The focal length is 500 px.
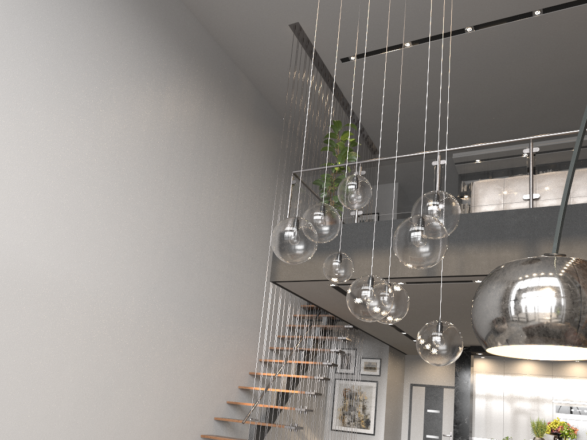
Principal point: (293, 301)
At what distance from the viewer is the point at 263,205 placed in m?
7.70

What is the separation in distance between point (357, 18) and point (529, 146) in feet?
9.19

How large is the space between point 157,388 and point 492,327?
500 cm

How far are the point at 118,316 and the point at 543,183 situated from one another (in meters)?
4.25

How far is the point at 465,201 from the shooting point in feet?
15.7

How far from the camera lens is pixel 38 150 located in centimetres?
433

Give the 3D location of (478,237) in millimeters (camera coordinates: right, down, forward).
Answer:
(1690, -585, 4573)

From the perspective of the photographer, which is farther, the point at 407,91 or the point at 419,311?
the point at 407,91

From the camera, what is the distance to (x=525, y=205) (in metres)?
4.55

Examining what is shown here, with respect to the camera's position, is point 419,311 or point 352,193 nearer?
point 352,193

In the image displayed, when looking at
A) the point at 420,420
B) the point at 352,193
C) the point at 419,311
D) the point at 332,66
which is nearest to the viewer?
the point at 352,193

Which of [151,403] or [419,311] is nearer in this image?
[151,403]

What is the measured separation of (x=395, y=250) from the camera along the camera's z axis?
7.14 ft

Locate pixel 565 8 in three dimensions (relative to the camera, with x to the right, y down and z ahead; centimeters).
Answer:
(304, -327, 560)

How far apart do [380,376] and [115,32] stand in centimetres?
689

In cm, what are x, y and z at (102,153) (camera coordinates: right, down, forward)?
(-188, -146, 494)

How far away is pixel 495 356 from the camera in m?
8.70

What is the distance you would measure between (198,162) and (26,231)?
258 centimetres

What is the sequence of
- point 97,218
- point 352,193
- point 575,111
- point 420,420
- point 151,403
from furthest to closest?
point 420,420
point 575,111
point 151,403
point 97,218
point 352,193

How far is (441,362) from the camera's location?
255cm

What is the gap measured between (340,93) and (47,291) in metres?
5.15

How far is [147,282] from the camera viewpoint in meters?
5.48

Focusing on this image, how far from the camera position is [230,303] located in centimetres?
689
